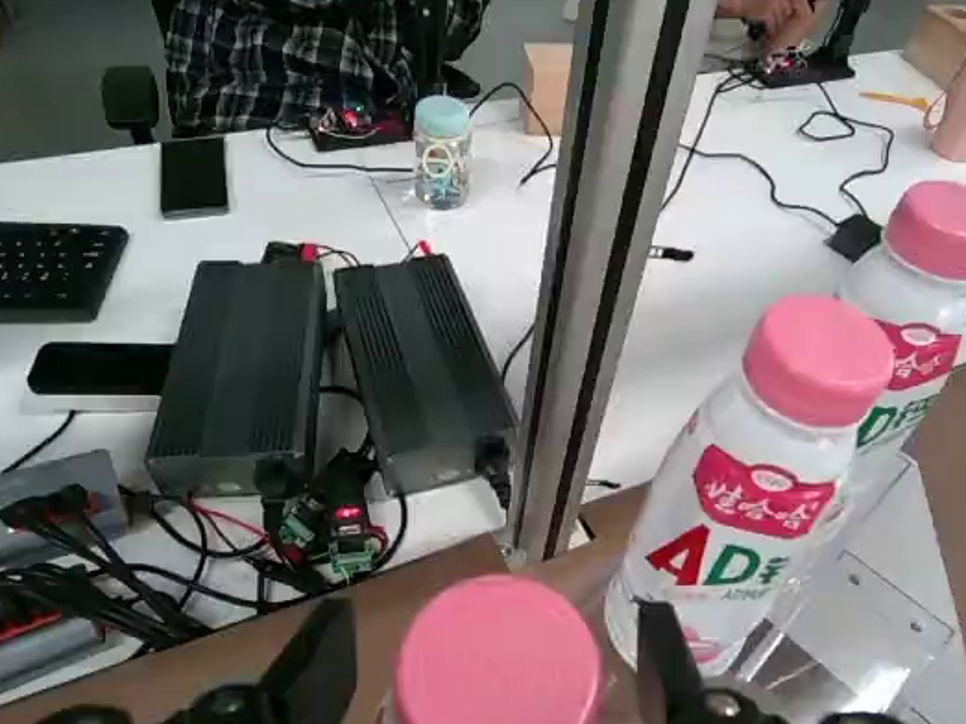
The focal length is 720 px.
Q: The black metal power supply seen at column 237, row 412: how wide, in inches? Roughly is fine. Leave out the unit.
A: 5
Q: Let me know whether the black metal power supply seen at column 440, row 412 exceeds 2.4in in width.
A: Yes
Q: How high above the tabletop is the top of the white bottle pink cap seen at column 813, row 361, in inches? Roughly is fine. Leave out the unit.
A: 15
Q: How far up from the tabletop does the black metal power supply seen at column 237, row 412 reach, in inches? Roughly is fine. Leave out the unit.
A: 2
